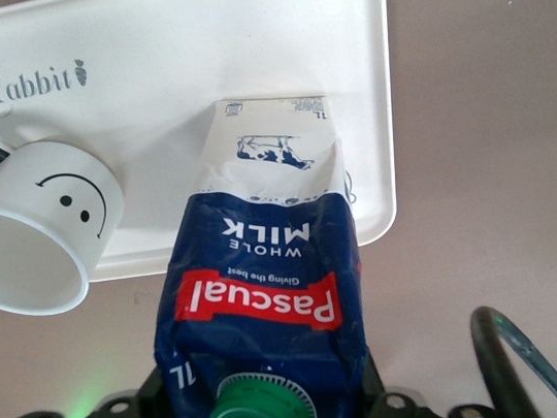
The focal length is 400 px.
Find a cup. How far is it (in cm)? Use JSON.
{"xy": [40, 218], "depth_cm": 23.1}
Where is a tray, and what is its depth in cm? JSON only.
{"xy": [113, 69], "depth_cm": 25.0}
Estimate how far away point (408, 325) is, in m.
0.43
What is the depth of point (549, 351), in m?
0.46
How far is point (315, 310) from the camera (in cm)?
13.6
